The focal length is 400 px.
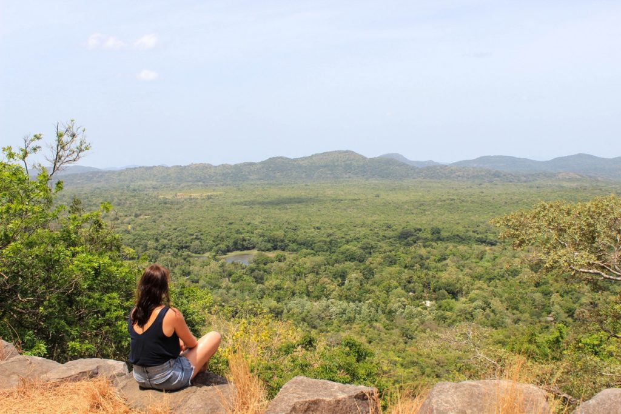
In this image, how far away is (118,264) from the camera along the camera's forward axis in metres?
9.13

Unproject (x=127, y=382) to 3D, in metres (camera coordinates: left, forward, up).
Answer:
(1.76, 3.88, -1.68)

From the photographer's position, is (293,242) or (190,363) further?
(293,242)

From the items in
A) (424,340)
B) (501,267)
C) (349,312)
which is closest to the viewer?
(424,340)

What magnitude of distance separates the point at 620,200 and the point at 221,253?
2328 inches

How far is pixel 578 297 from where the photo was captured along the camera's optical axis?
3156 cm

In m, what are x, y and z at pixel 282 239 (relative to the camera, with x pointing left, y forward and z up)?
(4.69, 68.62, -5.56)

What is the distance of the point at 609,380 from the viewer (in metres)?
7.38

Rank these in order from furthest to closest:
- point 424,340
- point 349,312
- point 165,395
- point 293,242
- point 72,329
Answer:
1. point 293,242
2. point 349,312
3. point 424,340
4. point 72,329
5. point 165,395

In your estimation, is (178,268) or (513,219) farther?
(178,268)

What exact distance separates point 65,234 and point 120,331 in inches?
123

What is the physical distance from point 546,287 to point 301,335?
27983mm

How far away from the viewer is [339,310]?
104ft

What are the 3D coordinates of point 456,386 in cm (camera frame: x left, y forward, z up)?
(-121, 332, -148)

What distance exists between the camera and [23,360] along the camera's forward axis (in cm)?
431

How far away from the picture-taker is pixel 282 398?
338cm

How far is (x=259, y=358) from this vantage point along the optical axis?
9.80 m

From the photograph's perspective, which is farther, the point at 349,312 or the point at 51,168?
the point at 349,312

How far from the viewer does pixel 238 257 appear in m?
62.0

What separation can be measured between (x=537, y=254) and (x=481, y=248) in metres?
47.7

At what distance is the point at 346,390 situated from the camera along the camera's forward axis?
3.50m

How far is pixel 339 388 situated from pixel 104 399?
204cm

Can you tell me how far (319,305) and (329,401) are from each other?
30.1m
